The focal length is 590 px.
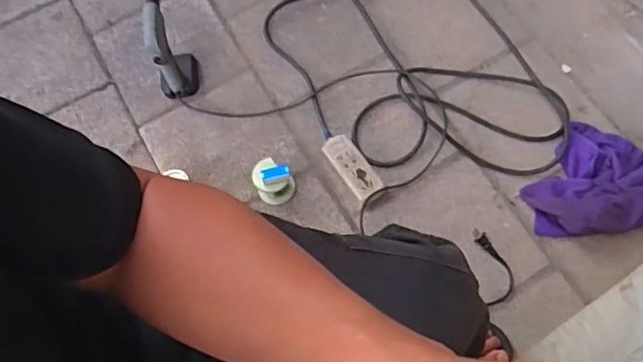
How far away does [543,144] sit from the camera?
3.347 feet

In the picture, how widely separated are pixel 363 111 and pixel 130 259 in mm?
794

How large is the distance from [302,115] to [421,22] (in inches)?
12.39

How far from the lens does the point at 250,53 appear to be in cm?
117.1

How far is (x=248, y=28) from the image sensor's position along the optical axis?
1184mm

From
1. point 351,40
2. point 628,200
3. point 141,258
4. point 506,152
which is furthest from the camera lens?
point 351,40

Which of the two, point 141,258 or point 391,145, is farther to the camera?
point 391,145

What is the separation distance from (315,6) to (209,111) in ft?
1.007

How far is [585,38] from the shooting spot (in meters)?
1.087

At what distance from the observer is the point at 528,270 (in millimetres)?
955

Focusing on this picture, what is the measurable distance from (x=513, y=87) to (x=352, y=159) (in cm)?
33.7

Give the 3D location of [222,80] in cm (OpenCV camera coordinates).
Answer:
(-19.2, -19.5, 114.6)

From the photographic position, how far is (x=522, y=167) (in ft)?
3.326

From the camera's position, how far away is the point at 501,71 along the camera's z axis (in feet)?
3.594

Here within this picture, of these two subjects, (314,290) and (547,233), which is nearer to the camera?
(314,290)

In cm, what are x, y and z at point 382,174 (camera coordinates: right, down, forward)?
(10.9, -1.1, 103.3)

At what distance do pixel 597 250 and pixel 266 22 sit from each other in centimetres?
74.9

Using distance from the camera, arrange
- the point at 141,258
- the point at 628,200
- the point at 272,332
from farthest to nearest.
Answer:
1. the point at 628,200
2. the point at 141,258
3. the point at 272,332

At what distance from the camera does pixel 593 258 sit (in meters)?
0.955

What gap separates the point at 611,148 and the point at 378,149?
406 millimetres

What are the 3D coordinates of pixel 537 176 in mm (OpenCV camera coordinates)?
(377, -7, 1001)

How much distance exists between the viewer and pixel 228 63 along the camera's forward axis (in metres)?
1.151

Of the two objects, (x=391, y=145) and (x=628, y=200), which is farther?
(x=391, y=145)
